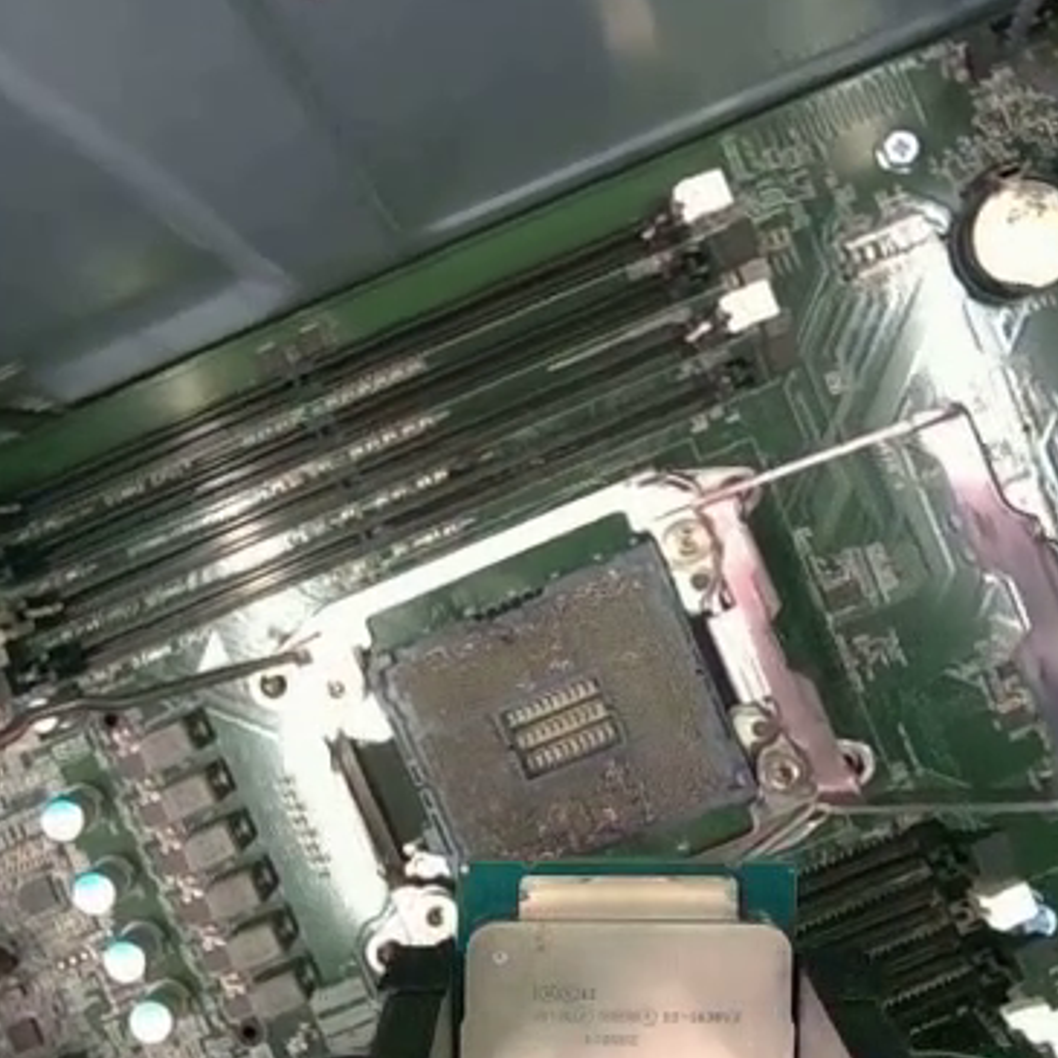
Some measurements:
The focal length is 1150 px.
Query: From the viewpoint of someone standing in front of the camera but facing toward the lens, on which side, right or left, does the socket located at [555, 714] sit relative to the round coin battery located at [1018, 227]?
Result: right
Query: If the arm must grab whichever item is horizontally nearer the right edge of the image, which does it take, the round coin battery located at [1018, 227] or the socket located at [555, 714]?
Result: the round coin battery
